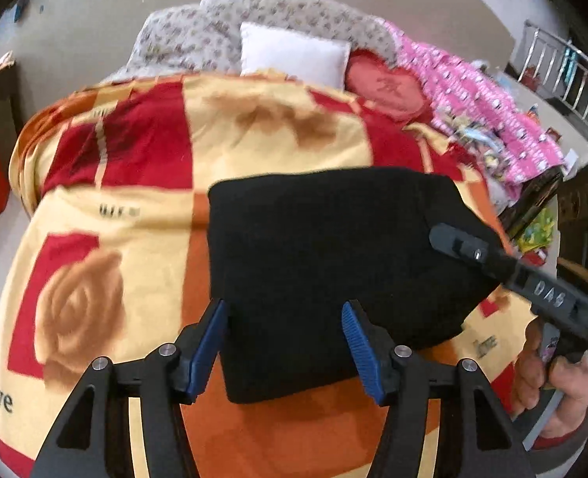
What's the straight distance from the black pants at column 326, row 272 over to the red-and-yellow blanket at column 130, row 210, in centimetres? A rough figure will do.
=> 20 cm
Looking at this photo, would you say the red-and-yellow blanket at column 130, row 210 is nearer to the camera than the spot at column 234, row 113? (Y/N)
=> Y
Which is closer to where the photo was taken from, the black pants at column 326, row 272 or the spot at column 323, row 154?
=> the black pants at column 326, row 272
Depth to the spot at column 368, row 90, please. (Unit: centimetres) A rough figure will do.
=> 77 cm
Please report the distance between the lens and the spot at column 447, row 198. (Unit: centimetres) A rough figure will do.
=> 17 cm
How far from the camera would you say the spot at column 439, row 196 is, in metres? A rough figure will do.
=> 0.17 m
